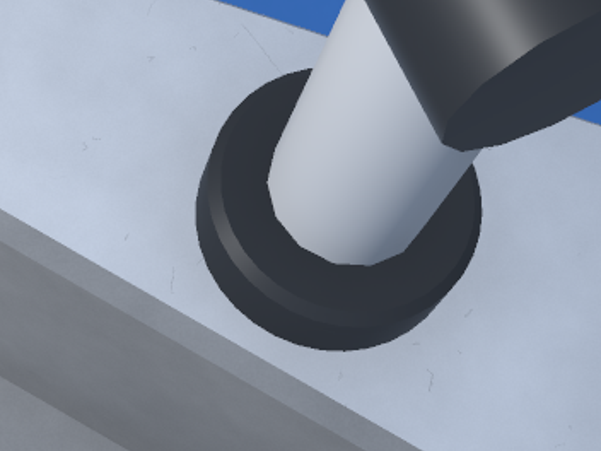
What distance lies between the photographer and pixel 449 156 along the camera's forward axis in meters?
0.46

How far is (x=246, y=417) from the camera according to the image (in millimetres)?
447

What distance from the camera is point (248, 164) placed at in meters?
0.54

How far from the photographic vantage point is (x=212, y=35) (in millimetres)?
600
